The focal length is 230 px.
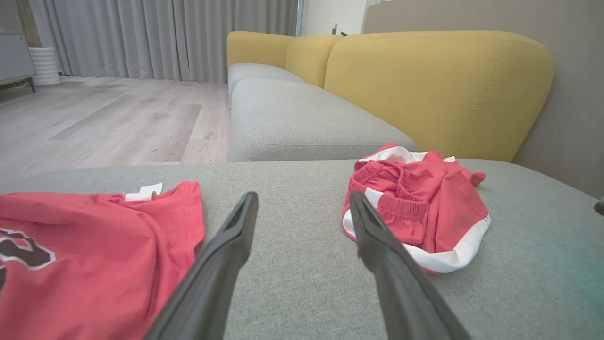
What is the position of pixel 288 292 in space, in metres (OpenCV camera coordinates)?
(-0.011, 0.088, 0.179)

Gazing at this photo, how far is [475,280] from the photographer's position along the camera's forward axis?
0.674 feet

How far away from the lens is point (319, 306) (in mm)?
172

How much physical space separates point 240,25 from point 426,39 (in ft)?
9.914

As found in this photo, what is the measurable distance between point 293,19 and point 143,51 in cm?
203.2

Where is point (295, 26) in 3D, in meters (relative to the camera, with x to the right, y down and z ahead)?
(-0.105, -2.194, 3.226)

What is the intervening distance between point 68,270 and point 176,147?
1264 mm

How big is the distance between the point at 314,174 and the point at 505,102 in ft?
2.111

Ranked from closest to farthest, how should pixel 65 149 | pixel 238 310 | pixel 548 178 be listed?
pixel 238 310, pixel 548 178, pixel 65 149

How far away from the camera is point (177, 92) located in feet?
8.052

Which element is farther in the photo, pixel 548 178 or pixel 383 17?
pixel 383 17

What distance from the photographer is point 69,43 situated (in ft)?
8.454

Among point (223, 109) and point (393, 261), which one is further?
point (223, 109)

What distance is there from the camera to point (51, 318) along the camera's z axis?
124mm

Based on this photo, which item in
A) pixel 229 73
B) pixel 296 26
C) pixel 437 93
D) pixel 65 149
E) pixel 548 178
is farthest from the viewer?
pixel 296 26

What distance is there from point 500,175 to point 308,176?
1.316 ft

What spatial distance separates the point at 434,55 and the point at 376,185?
70.9 cm

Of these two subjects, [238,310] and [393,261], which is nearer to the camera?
[393,261]

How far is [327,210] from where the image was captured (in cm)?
27.2

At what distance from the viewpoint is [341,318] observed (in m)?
0.167

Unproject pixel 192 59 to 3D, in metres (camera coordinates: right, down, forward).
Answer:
(-1.495, -1.643, 3.066)

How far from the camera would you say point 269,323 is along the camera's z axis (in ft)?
0.518

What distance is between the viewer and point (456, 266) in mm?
192
